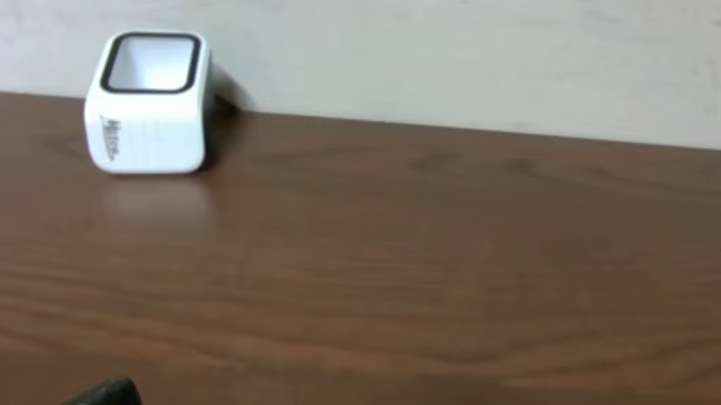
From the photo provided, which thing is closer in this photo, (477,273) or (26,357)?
(26,357)

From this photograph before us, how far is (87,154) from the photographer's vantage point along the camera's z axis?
539 millimetres

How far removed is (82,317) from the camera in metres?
0.358

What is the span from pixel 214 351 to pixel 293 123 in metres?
0.316

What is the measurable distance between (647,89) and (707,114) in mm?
72

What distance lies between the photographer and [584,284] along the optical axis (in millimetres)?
380

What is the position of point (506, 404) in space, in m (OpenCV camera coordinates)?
(0.076, 0.105, 0.295)

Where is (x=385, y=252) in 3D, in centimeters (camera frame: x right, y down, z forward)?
(1.9, 3.5, 41.4)

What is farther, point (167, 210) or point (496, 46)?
point (496, 46)

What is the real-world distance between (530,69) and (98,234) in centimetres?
40.5

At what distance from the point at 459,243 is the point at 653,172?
23.8 cm

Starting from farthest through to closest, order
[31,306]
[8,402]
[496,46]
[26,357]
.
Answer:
[496,46] → [31,306] → [26,357] → [8,402]

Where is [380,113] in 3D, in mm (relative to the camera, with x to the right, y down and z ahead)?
(23, -93, 612)

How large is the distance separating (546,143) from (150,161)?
364 millimetres

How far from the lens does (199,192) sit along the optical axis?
48.3 centimetres

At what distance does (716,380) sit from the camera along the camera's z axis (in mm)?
305

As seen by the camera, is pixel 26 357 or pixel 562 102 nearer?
pixel 26 357

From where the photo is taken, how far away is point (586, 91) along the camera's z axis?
570mm

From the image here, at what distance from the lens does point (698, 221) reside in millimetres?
451

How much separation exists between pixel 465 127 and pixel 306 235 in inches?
9.87

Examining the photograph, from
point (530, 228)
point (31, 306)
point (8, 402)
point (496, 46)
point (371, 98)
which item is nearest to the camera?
point (8, 402)

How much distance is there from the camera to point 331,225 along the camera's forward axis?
444mm

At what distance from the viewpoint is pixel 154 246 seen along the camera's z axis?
1.373ft
